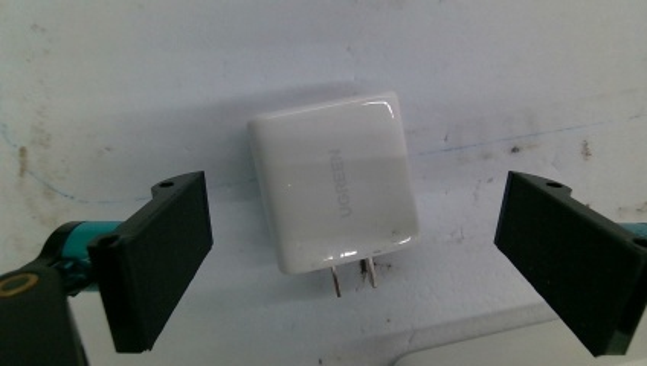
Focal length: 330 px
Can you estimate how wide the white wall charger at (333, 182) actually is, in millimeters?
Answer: 44
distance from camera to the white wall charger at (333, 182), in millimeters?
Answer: 97
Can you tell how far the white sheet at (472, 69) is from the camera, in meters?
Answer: 0.127
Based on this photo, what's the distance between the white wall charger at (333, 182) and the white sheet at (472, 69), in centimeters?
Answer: 7.6
